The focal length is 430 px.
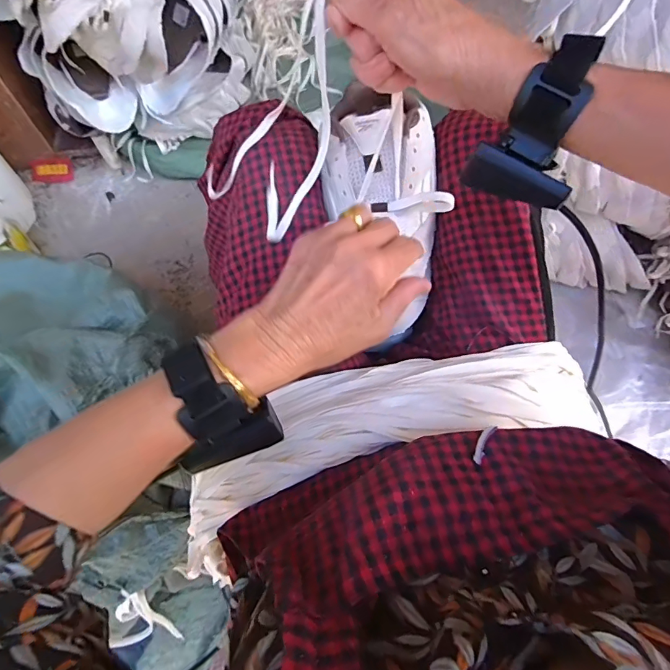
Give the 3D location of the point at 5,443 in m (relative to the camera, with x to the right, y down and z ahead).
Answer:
(-0.412, 0.135, 0.538)

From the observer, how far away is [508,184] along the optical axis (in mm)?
291

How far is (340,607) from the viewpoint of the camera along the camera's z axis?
0.196 metres

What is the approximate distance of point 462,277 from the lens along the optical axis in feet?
1.354

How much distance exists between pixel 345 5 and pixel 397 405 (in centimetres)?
28.2

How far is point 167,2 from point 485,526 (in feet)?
2.715

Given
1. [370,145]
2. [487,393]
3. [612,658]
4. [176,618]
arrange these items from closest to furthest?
[612,658], [487,393], [370,145], [176,618]

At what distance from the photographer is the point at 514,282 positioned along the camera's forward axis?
39.6cm

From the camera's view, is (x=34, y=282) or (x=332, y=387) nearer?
(x=332, y=387)

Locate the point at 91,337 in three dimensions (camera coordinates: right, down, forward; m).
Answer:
(-0.300, 0.003, 0.530)

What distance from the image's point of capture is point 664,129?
22.7cm

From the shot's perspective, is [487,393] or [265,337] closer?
[265,337]

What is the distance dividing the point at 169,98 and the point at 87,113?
0.145 m

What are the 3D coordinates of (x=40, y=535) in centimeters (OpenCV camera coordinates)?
(-14.9, 10.1, 21.7)

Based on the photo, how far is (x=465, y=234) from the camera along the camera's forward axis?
406 millimetres

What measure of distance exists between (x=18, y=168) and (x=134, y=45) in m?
0.482

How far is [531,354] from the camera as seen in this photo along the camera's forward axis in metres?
0.386

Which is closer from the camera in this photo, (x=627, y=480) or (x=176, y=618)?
(x=627, y=480)

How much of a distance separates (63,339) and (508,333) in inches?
20.20

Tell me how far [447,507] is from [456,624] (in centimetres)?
6.2

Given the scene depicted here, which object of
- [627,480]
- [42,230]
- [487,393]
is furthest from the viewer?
[42,230]

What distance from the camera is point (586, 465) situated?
0.866 feet

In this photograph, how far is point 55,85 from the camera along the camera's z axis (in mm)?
746
